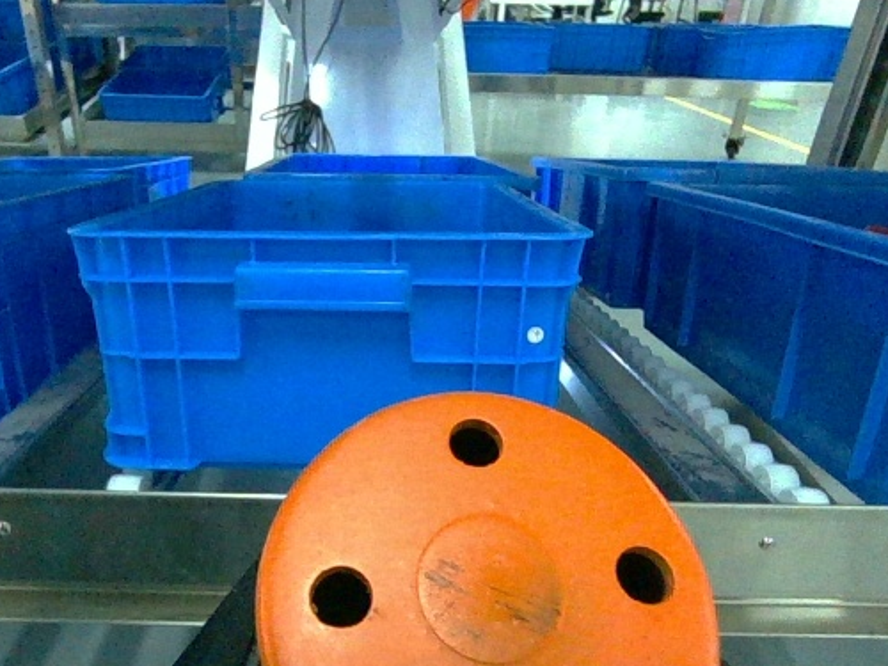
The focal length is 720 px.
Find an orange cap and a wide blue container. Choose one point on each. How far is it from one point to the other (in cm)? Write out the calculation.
Orange cap: at (489, 634), depth ≈ 6.4 cm
Wide blue container: at (276, 306), depth ≈ 41.6 cm
Difference in the image plane ≈ 10.1 cm
Depth difference = 41.6 - 6.4 = 35.2 cm
Distance = sqrt(difference in the image plane^2 + depth difference^2) = sqrt(10.1^2 + 35.2^2) = 36.6 cm
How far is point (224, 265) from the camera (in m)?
0.42
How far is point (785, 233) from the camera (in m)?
0.54
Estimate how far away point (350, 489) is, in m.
0.07
